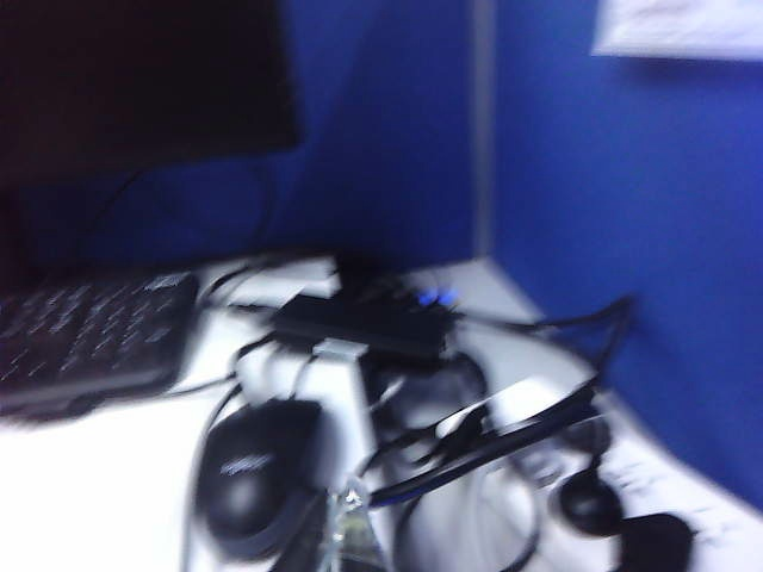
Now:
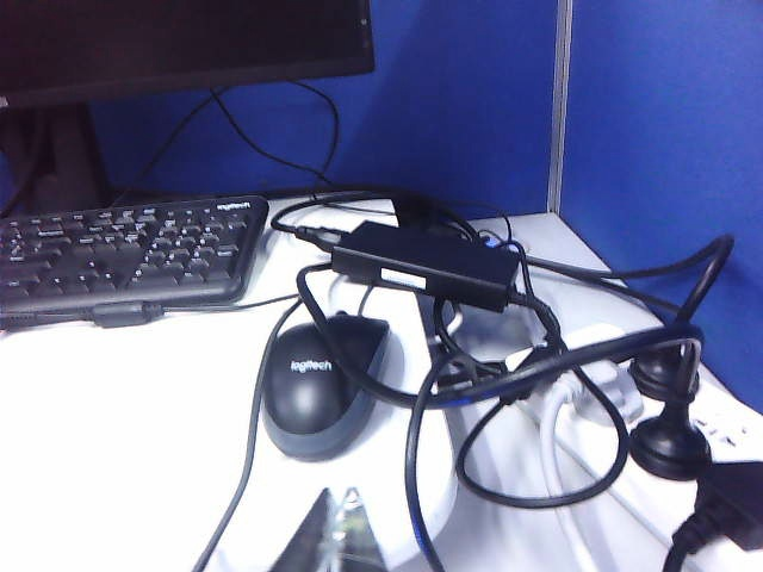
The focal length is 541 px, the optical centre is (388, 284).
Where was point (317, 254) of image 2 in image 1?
[251, 330]
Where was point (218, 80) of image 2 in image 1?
[142, 164]
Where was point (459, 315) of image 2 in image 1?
[392, 384]
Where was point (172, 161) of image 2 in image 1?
[100, 235]
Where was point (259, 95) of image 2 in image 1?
[187, 167]
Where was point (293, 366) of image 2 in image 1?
[224, 470]
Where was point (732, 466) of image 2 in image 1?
[640, 521]
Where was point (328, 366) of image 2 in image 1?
[259, 466]
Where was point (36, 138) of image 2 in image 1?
out of view
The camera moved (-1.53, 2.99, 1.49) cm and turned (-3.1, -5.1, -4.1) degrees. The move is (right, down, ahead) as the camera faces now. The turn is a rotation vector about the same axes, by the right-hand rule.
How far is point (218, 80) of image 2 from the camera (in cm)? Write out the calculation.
Match in image 1: (142, 164)
Lens distortion: small
Without the rotation = (142, 164) rotated by (3.1, 5.1, 4.1) degrees = (205, 122)
Parallax in y = 122 - 80 = 42 px
Pixels from centre = 122 - 284 = -162 px
Depth = (focal length × move down - pixels from centre × move ahead) / parallax = (541 × 2.99 - (-162) × 1.49) / 42 = (1617.59 - (-241.38)) / 42 = 1858.97 / 42 = 44.3 cm
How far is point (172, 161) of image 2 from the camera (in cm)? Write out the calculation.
Match in image 1: (100, 235)
Lens distortion: small
Without the rotation = (100, 235) rotated by (3.1, 5.1, 4.1) degrees = (162, 190)
Parallax in y = 190 - 161 = 29 px
Pixels from centre = 190 - 284 = -94 px
Depth = (focal length × move down - pixels from centre × move ahead) / parallax = (541 × 2.99 - (-94) × 1.49) / 29 = (1617.59 - (-140.06)) / 29 = 1757.65 / 29 = 60.6 cm
